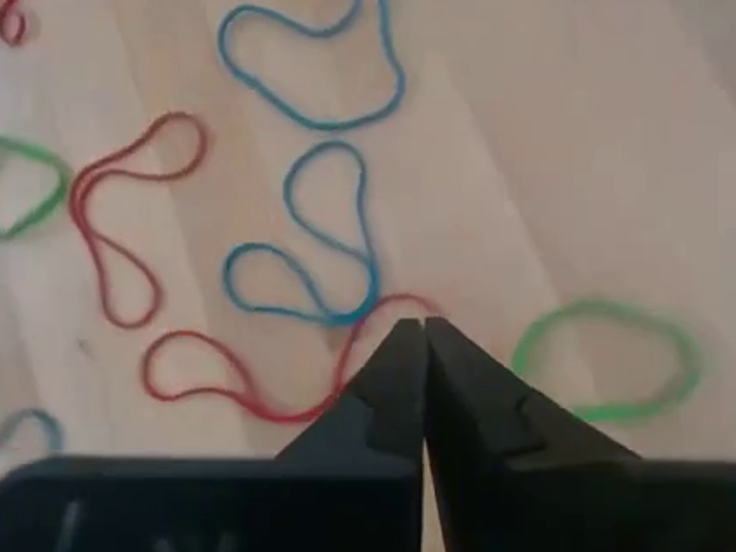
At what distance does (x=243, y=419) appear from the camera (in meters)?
0.241

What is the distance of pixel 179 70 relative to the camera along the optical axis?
27.1 centimetres

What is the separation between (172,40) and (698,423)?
0.284 meters

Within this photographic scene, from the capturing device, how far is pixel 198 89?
0.267 meters

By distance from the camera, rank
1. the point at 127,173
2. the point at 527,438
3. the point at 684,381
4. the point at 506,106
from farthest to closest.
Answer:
the point at 127,173
the point at 506,106
the point at 684,381
the point at 527,438

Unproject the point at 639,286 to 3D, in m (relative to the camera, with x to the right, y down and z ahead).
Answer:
(0.104, 0.004, 0.216)

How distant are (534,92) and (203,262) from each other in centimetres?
16.2

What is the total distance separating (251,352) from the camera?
0.800 feet

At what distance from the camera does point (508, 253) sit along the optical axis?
22.8cm

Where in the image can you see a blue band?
(364, 296)

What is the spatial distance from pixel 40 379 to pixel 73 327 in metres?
0.029

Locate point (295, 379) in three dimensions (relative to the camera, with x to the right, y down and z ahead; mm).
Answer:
(-31, 44, 238)

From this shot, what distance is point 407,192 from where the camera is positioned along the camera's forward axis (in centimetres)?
24.0

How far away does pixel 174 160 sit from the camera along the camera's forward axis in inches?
10.42

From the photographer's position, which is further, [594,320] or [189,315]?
[189,315]

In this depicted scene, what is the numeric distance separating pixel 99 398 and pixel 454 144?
195mm

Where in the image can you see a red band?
(229, 386)

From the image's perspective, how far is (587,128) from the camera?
228 millimetres

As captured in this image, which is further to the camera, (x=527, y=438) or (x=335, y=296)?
(x=335, y=296)
